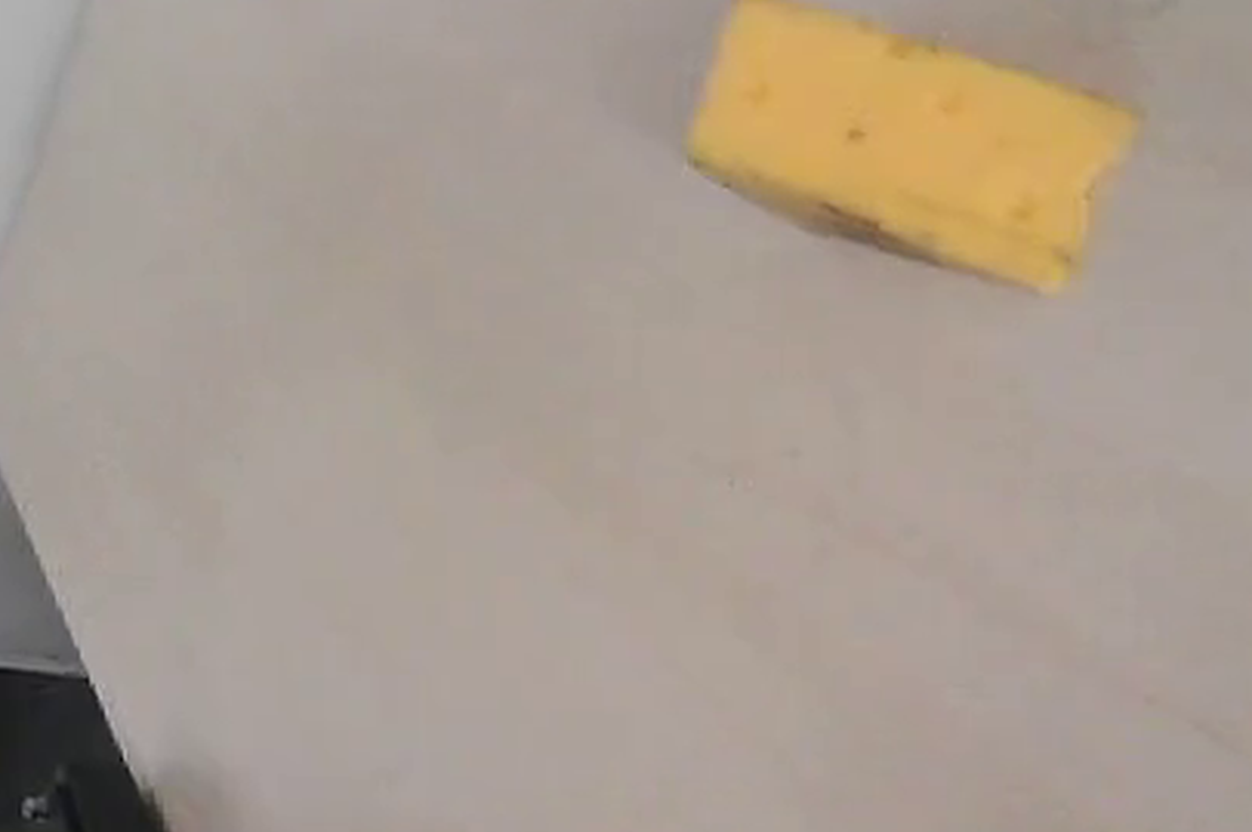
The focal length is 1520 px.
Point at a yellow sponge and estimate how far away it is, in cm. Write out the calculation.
Position in the image: (911, 140)
Endpoints: (703, 81), (1092, 201)
Size in pixels = √((1092 − 703)² + (201 − 81)²) = 407 px
True size ≈ 7.5 cm
Distance from the camera = focal length × true size ÷ size in pixels = 1520 × 7.5 ÷ 407 = 28.0 cm
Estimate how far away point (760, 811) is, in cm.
30.4
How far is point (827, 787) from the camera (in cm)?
29.2
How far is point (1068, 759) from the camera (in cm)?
25.3
